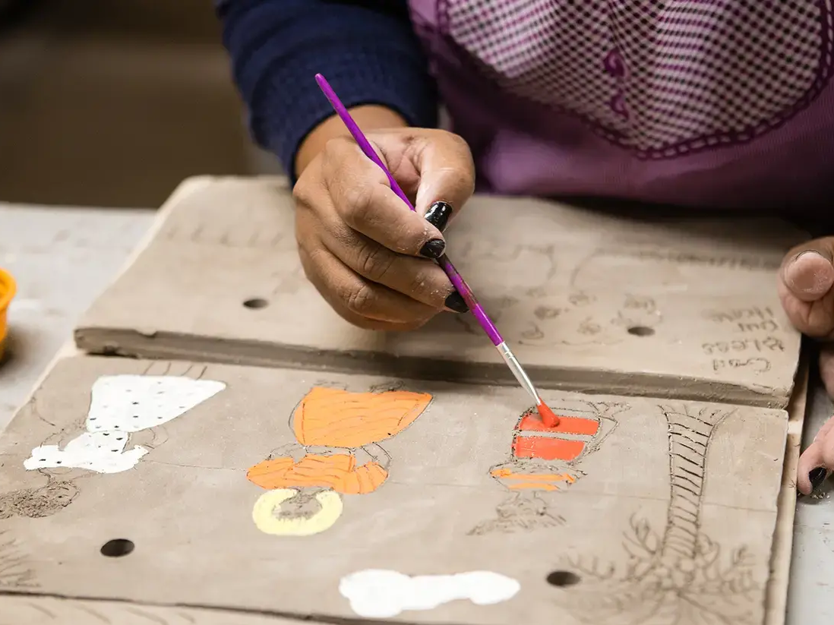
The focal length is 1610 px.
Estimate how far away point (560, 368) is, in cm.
64.6
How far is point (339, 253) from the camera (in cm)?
64.6
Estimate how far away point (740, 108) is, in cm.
70.0
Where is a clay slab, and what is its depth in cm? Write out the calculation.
Location: (514, 271)
Edge pixels: (117, 283), (782, 312)
Span in pixels = sqrt((782 - 117)^2 + (312 - 283)^2) = 666 px
Actual span ≈ 28.6 cm
Distance from the camera = focal length * actual span / span in pixels = 1610 * 28.6 / 666 = 69.1 cm
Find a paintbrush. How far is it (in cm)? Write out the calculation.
Location: (446, 263)
Edge pixels: (317, 76), (554, 426)
Span in pixels = sqrt((554 - 317)^2 + (426 - 76)^2) = 423 px
Actual span ≈ 16.8 cm
Distance from the camera = focal length * actual span / span in pixels = 1610 * 16.8 / 423 = 63.9 cm
